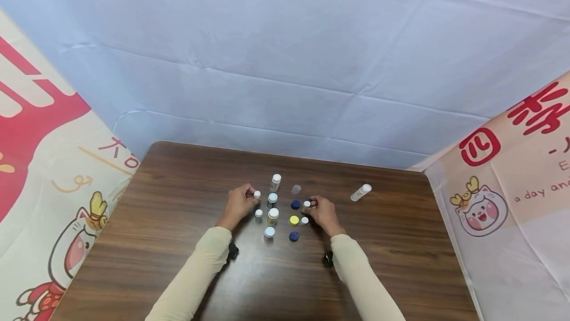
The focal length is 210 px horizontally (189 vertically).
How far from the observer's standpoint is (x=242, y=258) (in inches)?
22.53

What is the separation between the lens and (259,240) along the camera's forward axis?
0.604m

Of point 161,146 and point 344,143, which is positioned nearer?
point 344,143

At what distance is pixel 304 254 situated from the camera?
1.923 feet

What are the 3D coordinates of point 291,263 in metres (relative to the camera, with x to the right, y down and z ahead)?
(0.032, 0.308, 0.570)

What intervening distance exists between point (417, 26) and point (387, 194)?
21.09 inches

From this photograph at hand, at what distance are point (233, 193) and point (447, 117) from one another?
1.873 feet

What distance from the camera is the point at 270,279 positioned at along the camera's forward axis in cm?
54.8

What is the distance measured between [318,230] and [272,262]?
0.541 ft

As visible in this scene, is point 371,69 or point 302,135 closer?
point 371,69

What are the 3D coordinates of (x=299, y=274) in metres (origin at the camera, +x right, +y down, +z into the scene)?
(0.052, 0.331, 0.556)

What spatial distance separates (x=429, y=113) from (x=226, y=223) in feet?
1.853

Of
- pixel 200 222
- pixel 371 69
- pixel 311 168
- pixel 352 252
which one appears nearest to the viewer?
pixel 371 69

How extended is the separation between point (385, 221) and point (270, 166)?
16.45 inches

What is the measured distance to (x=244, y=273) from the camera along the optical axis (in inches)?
21.89

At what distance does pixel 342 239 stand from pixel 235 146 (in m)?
0.467

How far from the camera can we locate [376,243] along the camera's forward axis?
2.010ft

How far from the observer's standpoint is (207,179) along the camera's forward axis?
704mm

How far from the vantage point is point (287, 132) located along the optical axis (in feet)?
2.133

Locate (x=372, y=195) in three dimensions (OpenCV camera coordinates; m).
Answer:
(0.306, 0.131, 0.706)

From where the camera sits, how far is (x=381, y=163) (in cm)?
76.0

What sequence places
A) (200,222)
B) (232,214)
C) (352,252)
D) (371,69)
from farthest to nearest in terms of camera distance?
(200,222), (232,214), (352,252), (371,69)

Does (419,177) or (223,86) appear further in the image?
(419,177)
